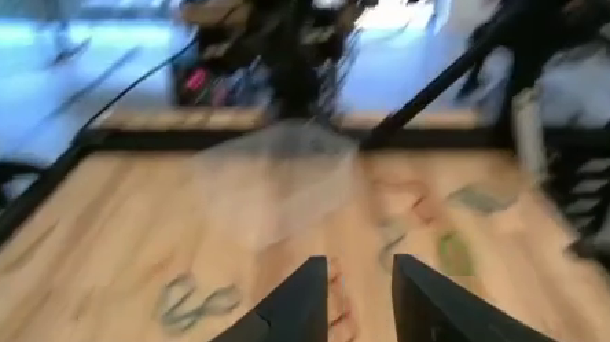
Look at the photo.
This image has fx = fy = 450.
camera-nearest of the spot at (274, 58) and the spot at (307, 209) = spot at (274, 58)
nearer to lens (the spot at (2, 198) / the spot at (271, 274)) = spot at (271, 274)
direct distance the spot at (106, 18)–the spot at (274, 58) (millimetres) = 4101
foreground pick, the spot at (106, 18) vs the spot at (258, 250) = spot at (258, 250)
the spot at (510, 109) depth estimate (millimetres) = 737
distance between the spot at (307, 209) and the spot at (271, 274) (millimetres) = 137
